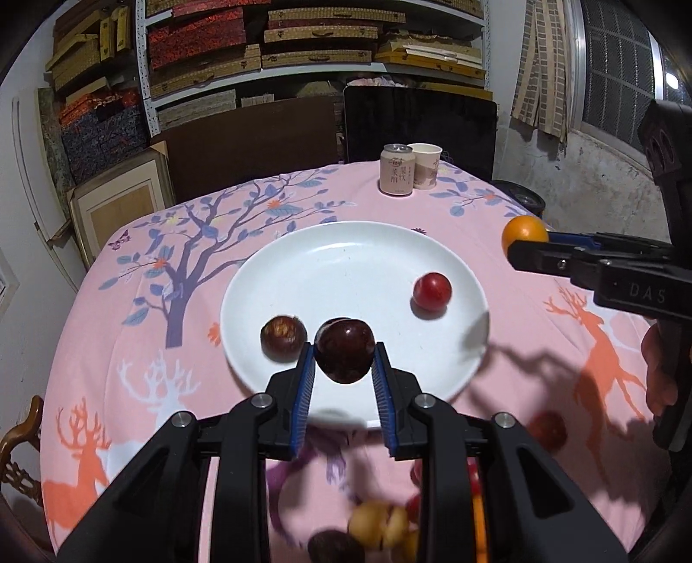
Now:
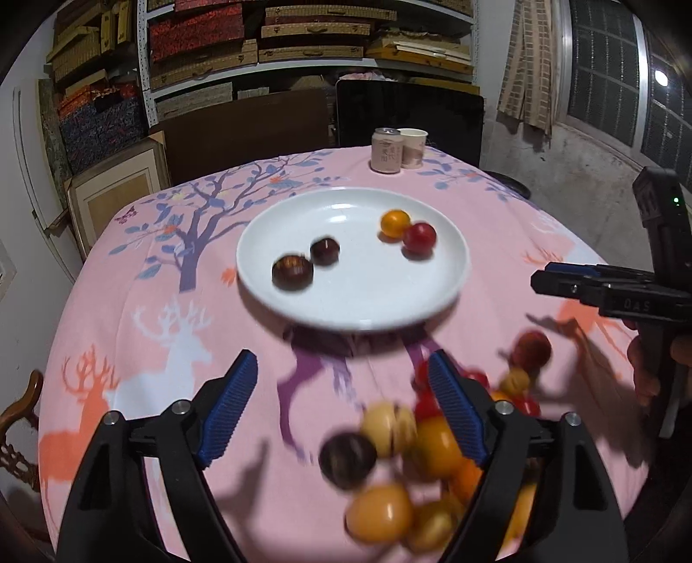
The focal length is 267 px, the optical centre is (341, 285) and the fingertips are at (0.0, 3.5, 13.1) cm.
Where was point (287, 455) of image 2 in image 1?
[277, 540]
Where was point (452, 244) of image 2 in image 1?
[469, 297]
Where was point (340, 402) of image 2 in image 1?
[332, 493]
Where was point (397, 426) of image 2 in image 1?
[388, 530]
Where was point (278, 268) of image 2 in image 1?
[267, 334]
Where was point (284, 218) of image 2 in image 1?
[278, 260]
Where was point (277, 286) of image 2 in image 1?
[266, 355]
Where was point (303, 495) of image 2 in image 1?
out of view
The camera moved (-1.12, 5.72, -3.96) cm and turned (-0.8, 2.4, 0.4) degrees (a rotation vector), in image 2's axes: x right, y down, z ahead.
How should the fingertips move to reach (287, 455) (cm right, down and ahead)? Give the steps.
Match in image 1: (277, 540)
Lens distortion: too large to triangulate
Depth: about 15.8 cm
Right of the camera: about -3.8 cm
Down from the camera: about 12.0 cm
Offset = (right, down, depth) - fingertips = (-3.8, 12.0, 15.8) - (0.0, 3.5, 13.1) = (-3.8, 8.5, 2.7) cm
Between the fingers? no
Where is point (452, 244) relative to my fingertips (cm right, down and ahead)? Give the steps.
Match in image 1: (469, 297)
Lens distortion: too large to triangulate
Depth: about 29.3 cm
Right of the camera: about 13.1 cm
Down from the camera: about -4.9 cm
Offset = (right, down, depth) - fingertips = (13.1, -4.9, 29.3) - (0.0, 3.5, 13.1) = (13.1, -8.4, 16.2) cm
Between the fingers? no
